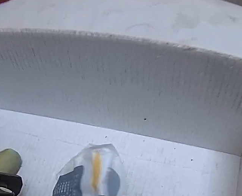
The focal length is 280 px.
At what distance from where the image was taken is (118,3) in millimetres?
399

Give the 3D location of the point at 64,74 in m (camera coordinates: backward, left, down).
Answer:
(-0.221, 0.044, -0.019)

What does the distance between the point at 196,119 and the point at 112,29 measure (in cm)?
19.1

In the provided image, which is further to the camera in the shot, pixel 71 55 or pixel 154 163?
pixel 154 163

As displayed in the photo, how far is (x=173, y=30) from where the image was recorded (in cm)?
35.4

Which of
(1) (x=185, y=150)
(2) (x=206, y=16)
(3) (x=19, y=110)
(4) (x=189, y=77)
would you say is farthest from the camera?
(2) (x=206, y=16)

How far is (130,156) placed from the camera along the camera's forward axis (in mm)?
246

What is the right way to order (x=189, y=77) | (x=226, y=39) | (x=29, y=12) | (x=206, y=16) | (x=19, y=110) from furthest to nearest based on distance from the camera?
1. (x=29, y=12)
2. (x=206, y=16)
3. (x=226, y=39)
4. (x=19, y=110)
5. (x=189, y=77)

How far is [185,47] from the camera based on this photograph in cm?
17.3

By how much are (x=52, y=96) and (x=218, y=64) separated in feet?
0.47

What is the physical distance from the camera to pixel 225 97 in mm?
190

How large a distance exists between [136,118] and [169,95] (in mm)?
45

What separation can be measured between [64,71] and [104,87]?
0.03 meters

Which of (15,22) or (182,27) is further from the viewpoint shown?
(15,22)

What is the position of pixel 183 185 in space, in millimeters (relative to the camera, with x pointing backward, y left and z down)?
(-227, -54, 72)

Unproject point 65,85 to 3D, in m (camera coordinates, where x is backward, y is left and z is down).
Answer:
(-0.232, 0.046, -0.011)

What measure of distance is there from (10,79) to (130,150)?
4.97 inches

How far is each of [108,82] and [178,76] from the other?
0.06 meters

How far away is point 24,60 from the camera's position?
0.725 feet

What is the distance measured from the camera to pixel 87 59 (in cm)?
20.3

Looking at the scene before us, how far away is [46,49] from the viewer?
20.5 cm

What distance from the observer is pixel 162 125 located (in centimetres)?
23.7

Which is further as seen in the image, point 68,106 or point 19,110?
point 19,110
